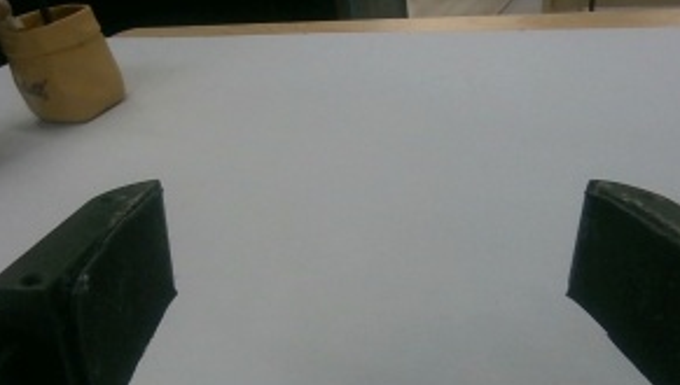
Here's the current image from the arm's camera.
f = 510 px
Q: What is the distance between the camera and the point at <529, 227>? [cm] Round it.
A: About 21 centimeters.
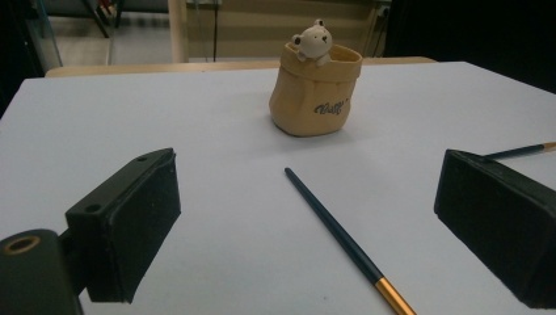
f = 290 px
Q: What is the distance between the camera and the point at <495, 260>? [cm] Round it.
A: About 8 centimeters.
